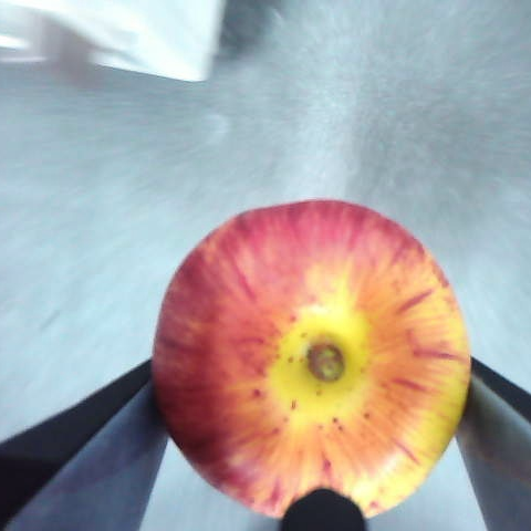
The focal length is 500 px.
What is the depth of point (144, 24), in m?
0.161
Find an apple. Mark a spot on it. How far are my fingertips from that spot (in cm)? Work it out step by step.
Where the fingertips would meet: pixel (316, 360), depth ≈ 13.4 cm
Apple: pixel (311, 353), depth ≈ 9.6 cm
Forward = object depth - fingertip depth = 9.6 - 13.4 = -3.8 cm
Right of the fingertips ≈ -0.1 cm
Down from the fingertips ≈ -0.9 cm
Total distance = √(forward² + right² + down²) = √((-3.8)² + (-0.1)² + (-0.9)²) = 3.9 cm
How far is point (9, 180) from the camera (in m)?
0.250
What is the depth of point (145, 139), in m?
0.244
